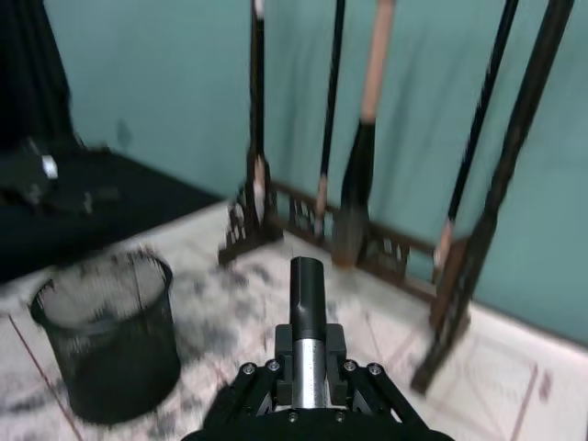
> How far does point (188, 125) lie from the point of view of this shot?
63.2 cm
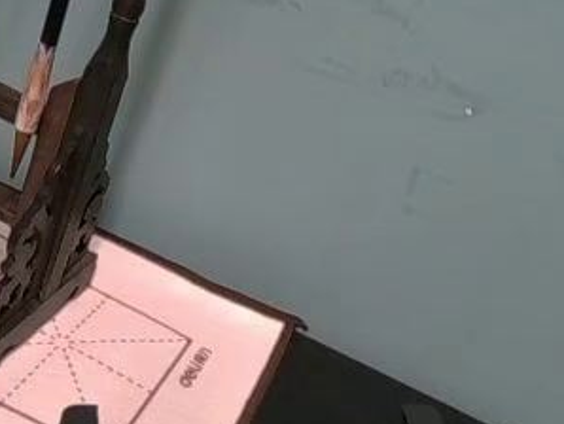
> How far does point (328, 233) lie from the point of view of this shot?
42.5 cm
